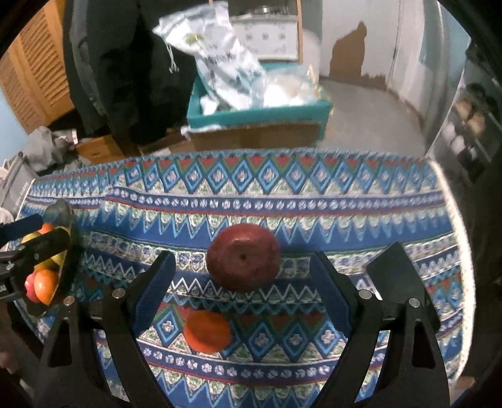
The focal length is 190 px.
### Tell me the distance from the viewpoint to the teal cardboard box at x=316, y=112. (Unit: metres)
0.404 m

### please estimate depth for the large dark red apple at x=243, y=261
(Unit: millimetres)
165 mm

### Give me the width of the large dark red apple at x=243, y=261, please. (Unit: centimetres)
6.7 cm

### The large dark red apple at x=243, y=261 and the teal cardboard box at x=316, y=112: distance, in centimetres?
39.9 cm

